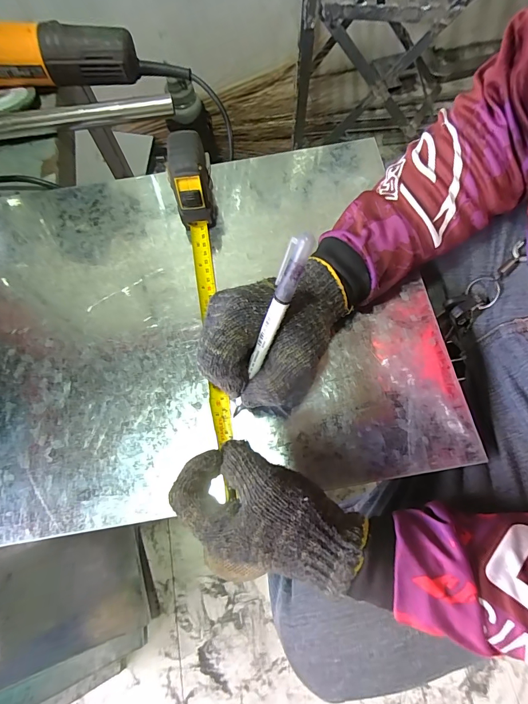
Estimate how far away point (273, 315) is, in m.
0.258
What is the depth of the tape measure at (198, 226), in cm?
33.1
